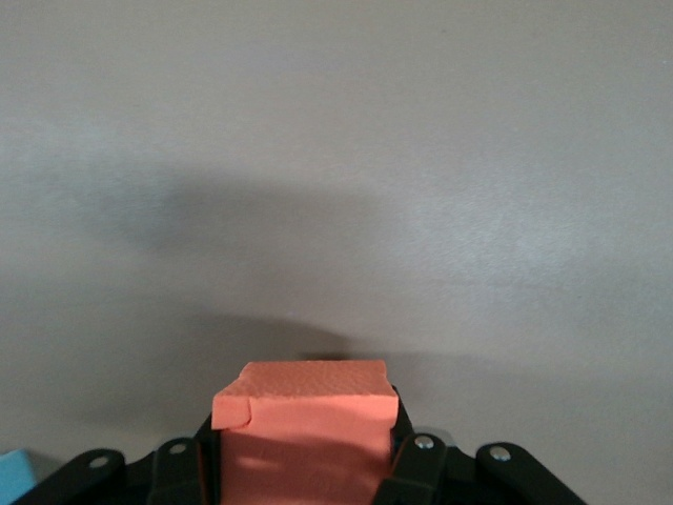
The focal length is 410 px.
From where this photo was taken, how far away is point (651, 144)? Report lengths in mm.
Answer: 198
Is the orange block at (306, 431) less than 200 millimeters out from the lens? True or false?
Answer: true
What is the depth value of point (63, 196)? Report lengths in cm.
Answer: 20.4
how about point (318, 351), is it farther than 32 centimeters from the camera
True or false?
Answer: false
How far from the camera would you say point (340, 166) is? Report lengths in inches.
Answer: 7.9
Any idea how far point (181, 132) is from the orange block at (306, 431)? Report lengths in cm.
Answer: 15.5
